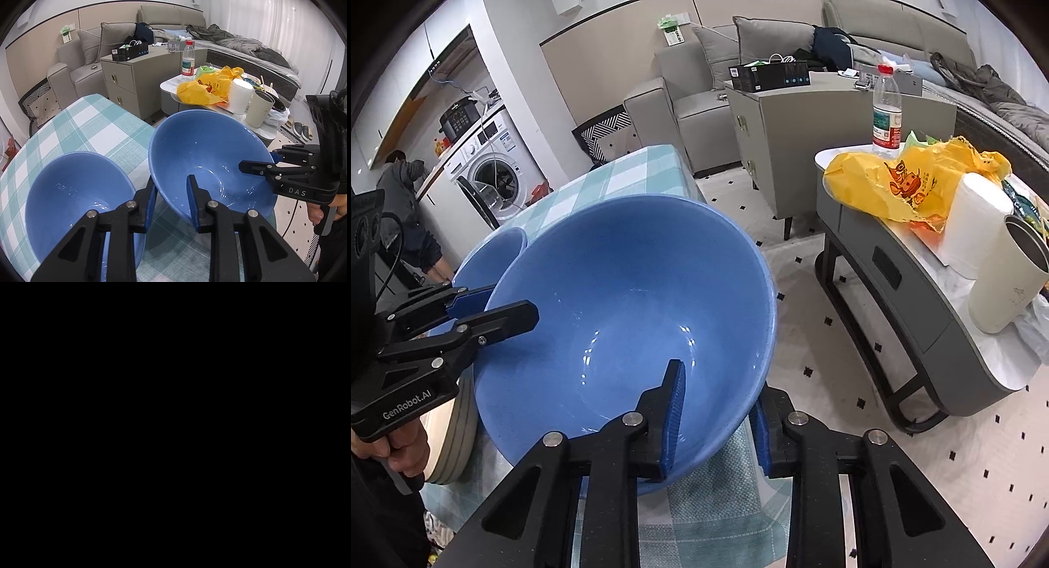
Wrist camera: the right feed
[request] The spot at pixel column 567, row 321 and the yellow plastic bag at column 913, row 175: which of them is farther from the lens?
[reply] The yellow plastic bag at column 913, row 175.
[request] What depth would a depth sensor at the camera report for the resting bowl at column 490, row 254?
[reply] About 0.231 metres.
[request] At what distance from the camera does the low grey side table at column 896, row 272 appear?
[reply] About 0.353 metres.
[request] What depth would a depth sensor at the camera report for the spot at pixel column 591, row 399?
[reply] About 0.161 metres.
